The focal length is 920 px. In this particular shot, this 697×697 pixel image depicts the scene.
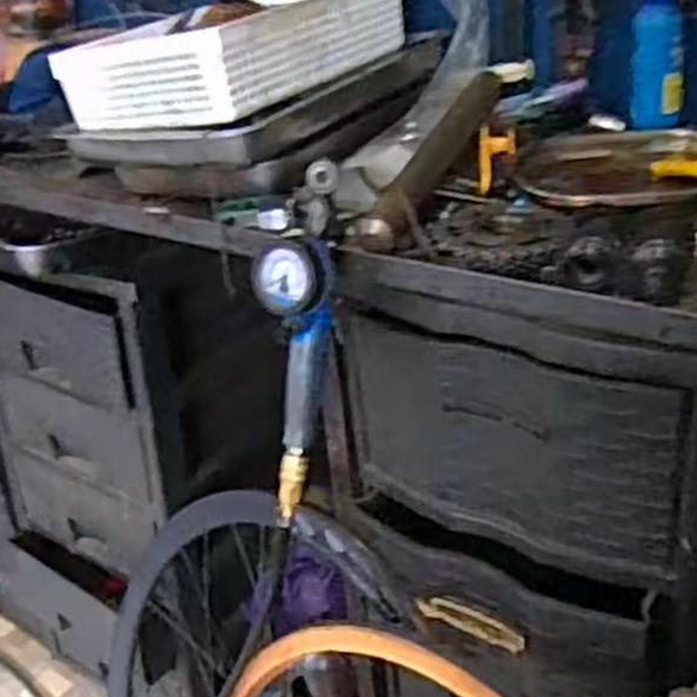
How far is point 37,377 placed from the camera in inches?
47.76

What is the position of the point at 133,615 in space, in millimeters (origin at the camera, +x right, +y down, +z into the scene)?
(-281, 350, 1193)

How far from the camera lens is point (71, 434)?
48.57 inches

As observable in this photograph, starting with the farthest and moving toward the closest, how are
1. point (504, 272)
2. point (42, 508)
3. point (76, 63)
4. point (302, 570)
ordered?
point (42, 508)
point (302, 570)
point (76, 63)
point (504, 272)

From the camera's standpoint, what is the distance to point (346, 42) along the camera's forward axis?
3.150 feet

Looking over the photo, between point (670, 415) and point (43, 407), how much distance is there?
86.3 centimetres

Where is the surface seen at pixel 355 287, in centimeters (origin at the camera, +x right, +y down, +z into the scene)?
(0.6, -5.3, 78.9)

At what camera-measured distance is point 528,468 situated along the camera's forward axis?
778 millimetres

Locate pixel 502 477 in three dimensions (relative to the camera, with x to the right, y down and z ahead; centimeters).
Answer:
(13.3, 11.2, 79.8)

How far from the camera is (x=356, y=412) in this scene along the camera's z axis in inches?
35.13

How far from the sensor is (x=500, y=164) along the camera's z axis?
0.895m

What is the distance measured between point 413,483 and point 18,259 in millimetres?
530

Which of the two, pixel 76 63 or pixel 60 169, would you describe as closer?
pixel 76 63

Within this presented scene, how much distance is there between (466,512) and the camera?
835 millimetres

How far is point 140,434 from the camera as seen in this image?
44.09 inches

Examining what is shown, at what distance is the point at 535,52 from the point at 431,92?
125 millimetres

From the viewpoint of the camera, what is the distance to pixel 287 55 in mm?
873

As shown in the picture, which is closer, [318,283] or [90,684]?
[318,283]

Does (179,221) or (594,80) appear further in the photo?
(594,80)

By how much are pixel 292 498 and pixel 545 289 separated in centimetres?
30.1

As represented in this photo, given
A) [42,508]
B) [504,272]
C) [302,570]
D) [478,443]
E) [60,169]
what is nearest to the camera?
[504,272]

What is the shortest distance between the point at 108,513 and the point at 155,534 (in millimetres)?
128

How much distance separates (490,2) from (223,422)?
1.966 feet
